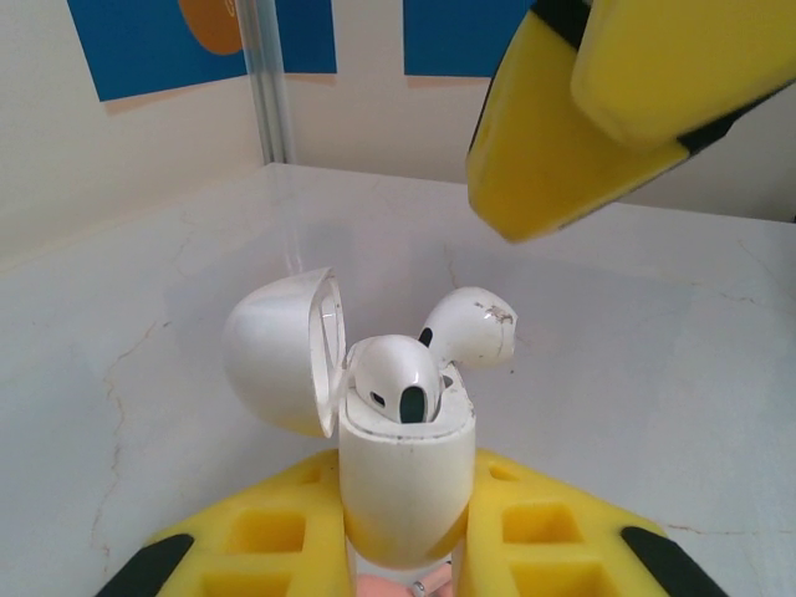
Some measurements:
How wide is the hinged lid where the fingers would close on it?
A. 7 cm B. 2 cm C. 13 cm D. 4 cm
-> B. 2 cm
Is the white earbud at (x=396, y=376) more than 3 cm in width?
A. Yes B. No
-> B. No
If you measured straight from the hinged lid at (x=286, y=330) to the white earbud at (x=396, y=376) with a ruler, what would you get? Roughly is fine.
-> 2 cm
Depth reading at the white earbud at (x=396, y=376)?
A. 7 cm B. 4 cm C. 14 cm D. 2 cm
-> A. 7 cm
